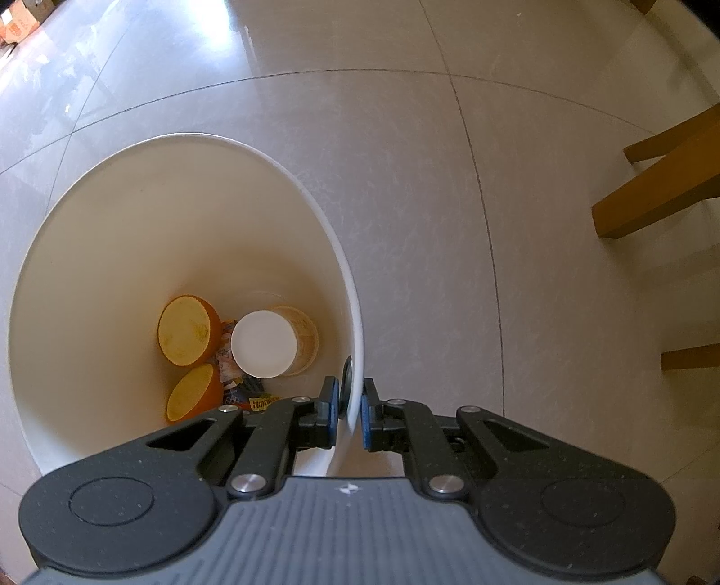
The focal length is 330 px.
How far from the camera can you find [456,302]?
0.370m

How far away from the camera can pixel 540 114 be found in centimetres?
41.2

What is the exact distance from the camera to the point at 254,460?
66 mm

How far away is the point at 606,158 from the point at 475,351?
43.5cm

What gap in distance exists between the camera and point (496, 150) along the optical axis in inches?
15.72

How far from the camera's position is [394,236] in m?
0.377

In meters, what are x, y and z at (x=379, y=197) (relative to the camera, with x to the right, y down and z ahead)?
(0.023, -0.146, 0.383)

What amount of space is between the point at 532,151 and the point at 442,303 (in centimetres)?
28.3

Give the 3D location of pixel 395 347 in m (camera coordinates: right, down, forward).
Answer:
(0.039, 0.031, 0.361)

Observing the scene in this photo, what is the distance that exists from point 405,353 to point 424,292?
72 millimetres

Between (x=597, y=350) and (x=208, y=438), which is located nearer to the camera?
(x=208, y=438)

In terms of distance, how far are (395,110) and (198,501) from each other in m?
0.488

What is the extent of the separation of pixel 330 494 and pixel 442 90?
53.7 cm

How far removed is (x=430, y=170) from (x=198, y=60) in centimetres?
47.7

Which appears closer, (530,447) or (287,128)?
(530,447)

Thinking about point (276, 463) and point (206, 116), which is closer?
point (276, 463)

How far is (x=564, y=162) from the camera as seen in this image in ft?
1.321

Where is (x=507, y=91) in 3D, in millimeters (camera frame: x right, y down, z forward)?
(242, -374, 415)

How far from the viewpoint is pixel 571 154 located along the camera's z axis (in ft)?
1.330

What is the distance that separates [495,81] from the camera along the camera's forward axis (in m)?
0.418

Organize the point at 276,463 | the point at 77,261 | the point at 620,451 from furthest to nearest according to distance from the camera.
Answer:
the point at 620,451 > the point at 77,261 > the point at 276,463

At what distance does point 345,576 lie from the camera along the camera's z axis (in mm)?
37

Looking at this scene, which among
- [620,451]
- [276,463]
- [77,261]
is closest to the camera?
[276,463]
